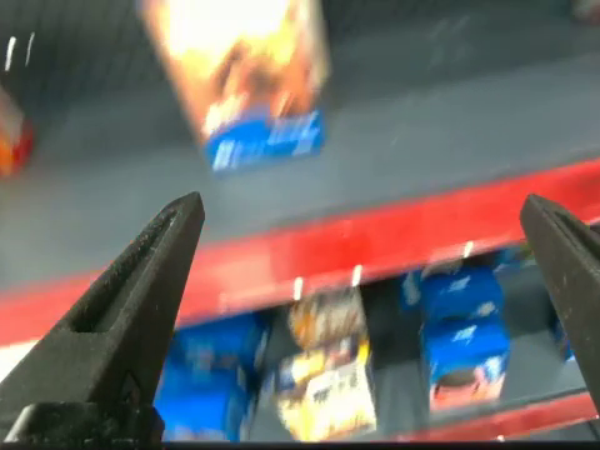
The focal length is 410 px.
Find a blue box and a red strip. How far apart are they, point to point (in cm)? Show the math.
Blue box: at (464, 344), depth ~ 46.7 cm
Red strip: at (389, 238), depth ~ 25.1 cm
Gap across the image ~ 17.3 cm
Depth gap = 46.7 - 25.1 = 21.6 cm
Distance = sqrt(gap across the image**2 + depth gap**2) = sqrt(17.3**2 + 21.6**2) = 27.7 cm
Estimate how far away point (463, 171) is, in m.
0.26
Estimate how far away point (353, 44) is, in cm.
42.7
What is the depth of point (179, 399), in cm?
50.2
